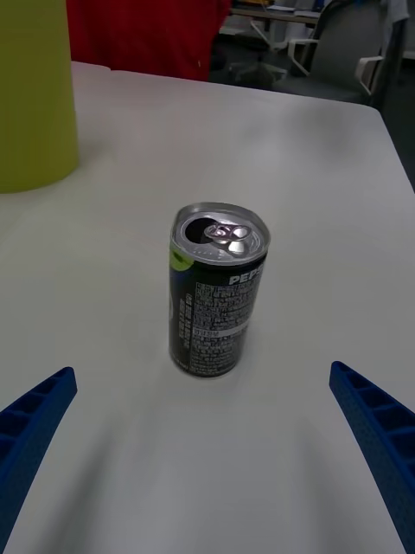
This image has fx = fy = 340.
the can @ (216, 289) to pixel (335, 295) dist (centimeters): 16.5
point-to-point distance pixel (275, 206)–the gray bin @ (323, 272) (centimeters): gray bin not found
